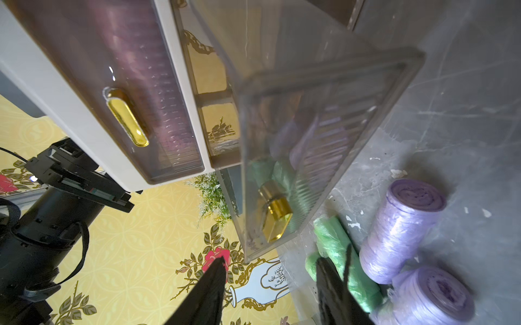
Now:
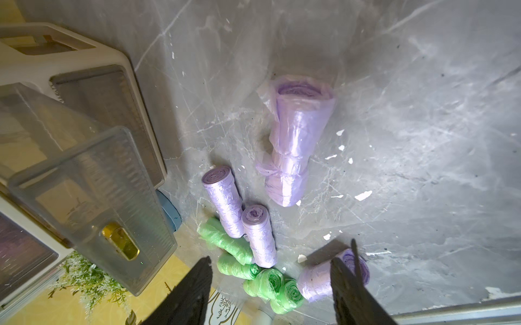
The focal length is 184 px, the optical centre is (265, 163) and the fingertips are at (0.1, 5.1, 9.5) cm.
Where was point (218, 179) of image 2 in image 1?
[422, 206]
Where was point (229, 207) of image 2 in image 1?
[403, 247]
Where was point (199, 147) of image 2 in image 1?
[399, 136]
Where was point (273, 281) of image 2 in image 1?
out of view
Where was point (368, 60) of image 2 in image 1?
out of view
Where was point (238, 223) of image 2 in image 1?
[394, 271]
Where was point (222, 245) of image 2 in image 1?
[336, 259]
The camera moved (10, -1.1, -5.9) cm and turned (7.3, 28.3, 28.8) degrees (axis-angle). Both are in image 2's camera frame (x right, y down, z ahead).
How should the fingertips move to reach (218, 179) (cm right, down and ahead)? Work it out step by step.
In image 1: (422, 206)
Lens distortion: small
With the camera's turn undone = (422, 206) rotated by (-7.3, -28.3, -28.8) degrees = (314, 173)
Parallax in x = 314 - 218 = 96 px
Pixels from centre = 314 - 265 = 49 px
Depth = (focal length * move right - pixels from centre * move ahead) / parallax = (184 * 10 - 49 * (-5.9)) / 96 = (1840 - (-289.1)) / 96 = 2129.1 / 96 = 22.2 cm
Right of the camera ~ -5.8 cm
Down from the camera ~ 1.8 cm
From the fingertips = (right, down, depth) - fingertips = (-5.8, 1.8, 22.2) - (0.1, 5.1, 9.5) = (-5.9, -3.3, 12.7) cm
Would the fingertips close on that exact spot? no
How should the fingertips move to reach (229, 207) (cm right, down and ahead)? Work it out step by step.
In image 1: (403, 247)
Lens distortion: small
With the camera's turn undone = (403, 247) rotated by (-7.3, -28.3, -28.8) degrees = (320, 209)
Parallax in x = 320 - 229 = 91 px
Pixels from centre = 320 - 265 = 55 px
Depth = (focal length * move right - pixels from centre * move ahead) / parallax = (184 * 10 - 55 * (-5.9)) / 91 = (1840 - (-324.5)) / 91 = 2164.5 / 91 = 23.8 cm
Right of the camera ~ -4.7 cm
Down from the camera ~ 5.3 cm
From the fingertips = (right, down, depth) - fingertips = (-4.7, 5.3, 23.8) - (0.1, 5.1, 9.5) = (-4.8, 0.2, 14.3) cm
Would the fingertips close on that exact spot? no
